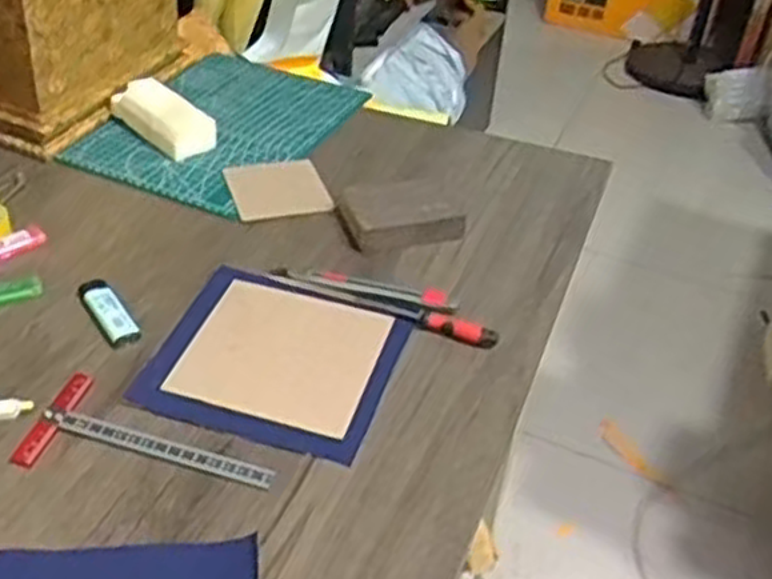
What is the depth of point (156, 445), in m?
0.623
